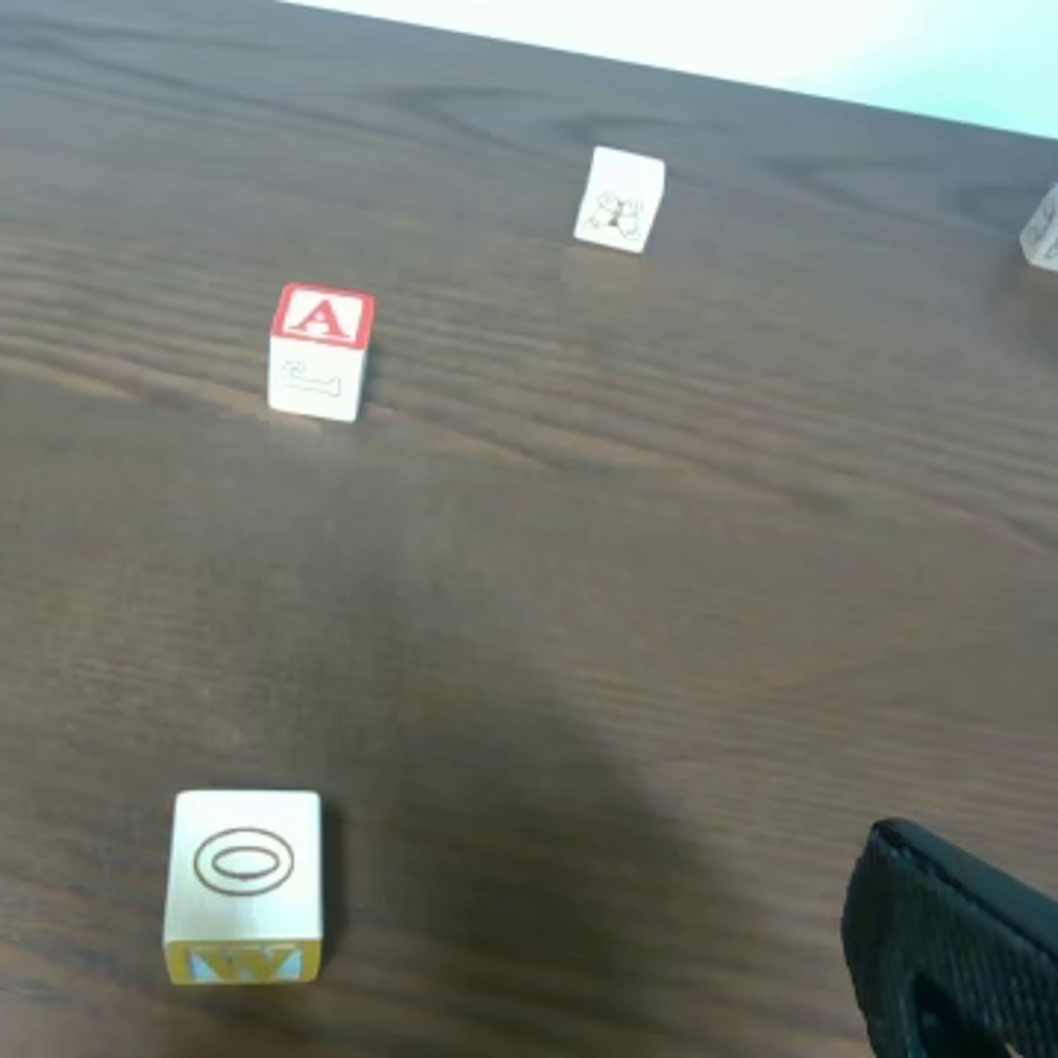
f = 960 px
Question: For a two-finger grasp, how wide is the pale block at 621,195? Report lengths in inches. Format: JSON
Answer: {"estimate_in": 1.2}

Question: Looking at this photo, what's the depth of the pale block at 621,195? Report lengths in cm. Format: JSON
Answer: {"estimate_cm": 39.4}

